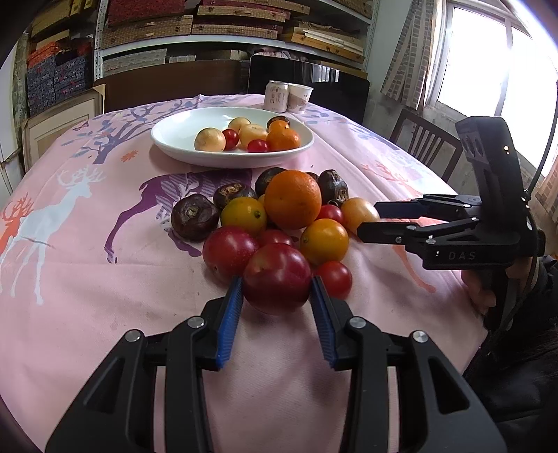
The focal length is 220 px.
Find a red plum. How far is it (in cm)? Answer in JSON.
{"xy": [277, 277], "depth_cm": 10.7}
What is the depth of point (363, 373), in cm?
5.0
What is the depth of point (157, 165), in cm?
24.8
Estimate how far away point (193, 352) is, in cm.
6.0
